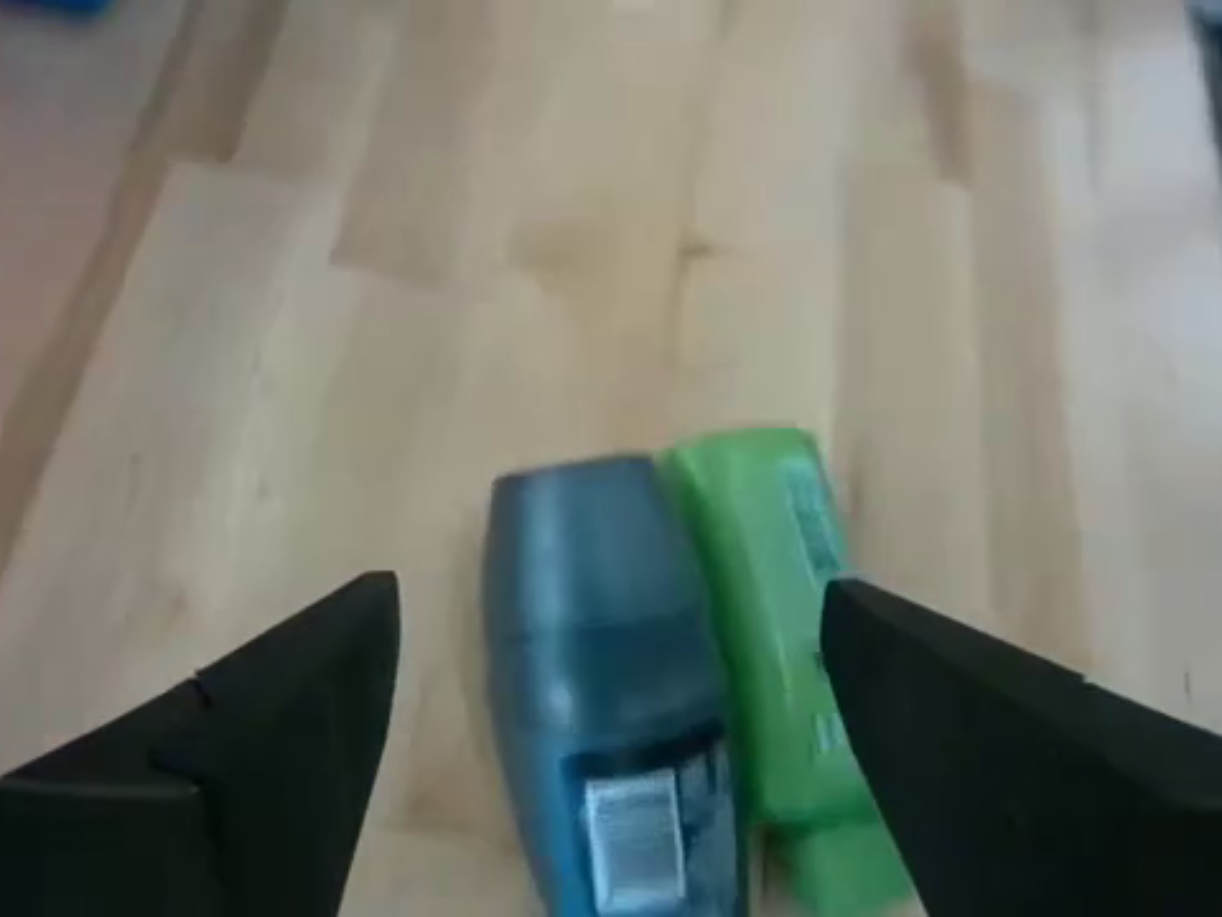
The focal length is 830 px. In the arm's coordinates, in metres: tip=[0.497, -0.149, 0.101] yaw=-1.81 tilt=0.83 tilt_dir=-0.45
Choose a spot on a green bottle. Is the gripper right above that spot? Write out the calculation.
Green bottle: pixel (775, 650)
Where the gripper would land: (490, 726)
Error right in the picture ≈ 0.055 m
Error up in the picture ≈ 0.011 m
Picture right, in the arm's axes = (cos(yaw), sin(yaw)) = (cos(-1.81), sin(-1.81)) = (-0.237, -0.972)
Picture up, in the arm's axes = (-sin(yaw), cos(yaw)) = (0.972, -0.237)
Move = error right × picture right + error up × picture up = 0.055 × (-0.237, -0.972) + 0.011 × (0.972, -0.237) = (-0.002, -0.056) m
Target = tip + move = (0.497, -0.149) + (-0.002, -0.056) = (0.495, -0.205) m
Distance to move = √((-0.002)² + (-0.056)²) = 0.056 m
Lined up (within 0.02 m)? 0.056 ≥ 0.02, so no
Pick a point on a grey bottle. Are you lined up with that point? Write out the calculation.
Grey bottle: pixel (596, 676)
Where the gripper would land: (490, 726)
Error right in the picture ≈ 0.013 m
Error up in the picture ≈ 0.003 m
Picture right, in the arm's axes = (cos(yaw), sin(yaw)) = (cos(-1.81), sin(-1.81)) = (-0.237, -0.972)
Picture up, in the arm's axes = (-sin(yaw), cos(yaw)) = (0.972, -0.237)
Move = error right × picture right + error up × picture up = 0.013 × (-0.237, -0.972) + 0.003 × (0.972, -0.237) = (0.000, -0.013) m
Target = tip + move = (0.497, -0.149) + (0.000, -0.013) = (0.497, -0.162) m
Distance to move = √(0.000² + (-0.013)²) = 0.013 m
Lined up (within 0.02 m)? 0.013 < 0.02, so yes
